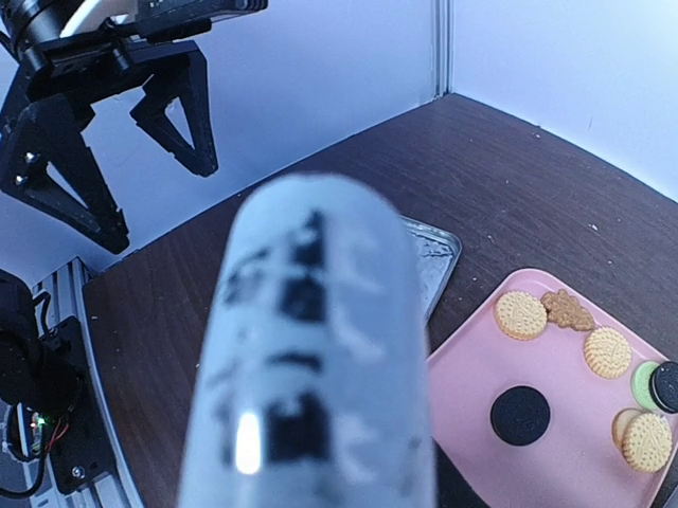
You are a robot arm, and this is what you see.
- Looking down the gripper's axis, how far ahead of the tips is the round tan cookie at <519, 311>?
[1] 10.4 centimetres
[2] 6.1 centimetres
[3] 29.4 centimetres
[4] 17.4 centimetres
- 4
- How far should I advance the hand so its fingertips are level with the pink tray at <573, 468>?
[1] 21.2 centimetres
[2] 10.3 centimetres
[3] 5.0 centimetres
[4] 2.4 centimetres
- 3
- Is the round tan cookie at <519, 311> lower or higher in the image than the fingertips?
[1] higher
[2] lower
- 1
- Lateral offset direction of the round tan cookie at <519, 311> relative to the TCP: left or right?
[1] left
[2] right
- 2
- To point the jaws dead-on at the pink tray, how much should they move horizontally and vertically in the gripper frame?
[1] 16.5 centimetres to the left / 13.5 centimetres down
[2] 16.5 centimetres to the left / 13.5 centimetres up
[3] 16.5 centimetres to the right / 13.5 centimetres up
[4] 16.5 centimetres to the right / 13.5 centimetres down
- 4
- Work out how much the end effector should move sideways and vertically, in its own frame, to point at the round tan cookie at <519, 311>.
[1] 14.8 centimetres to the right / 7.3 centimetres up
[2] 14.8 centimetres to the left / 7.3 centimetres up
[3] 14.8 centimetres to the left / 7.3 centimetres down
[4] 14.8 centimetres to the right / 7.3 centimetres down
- 4
